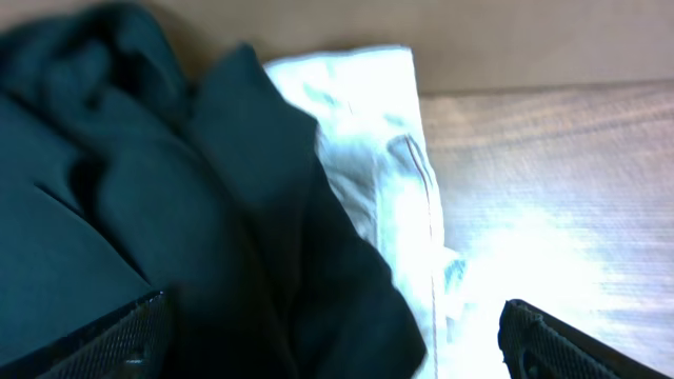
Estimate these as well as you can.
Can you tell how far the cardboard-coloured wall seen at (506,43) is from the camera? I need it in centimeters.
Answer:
Around 19.8 cm.
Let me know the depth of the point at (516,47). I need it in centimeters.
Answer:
About 20.3 cm.
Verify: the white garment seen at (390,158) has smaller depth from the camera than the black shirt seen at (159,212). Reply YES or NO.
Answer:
NO.
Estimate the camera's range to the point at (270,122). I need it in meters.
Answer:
0.174 m from the camera.
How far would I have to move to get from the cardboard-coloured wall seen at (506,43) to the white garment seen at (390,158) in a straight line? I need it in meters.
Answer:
Estimated: 0.098 m.
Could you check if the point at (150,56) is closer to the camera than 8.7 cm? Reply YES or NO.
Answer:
NO.
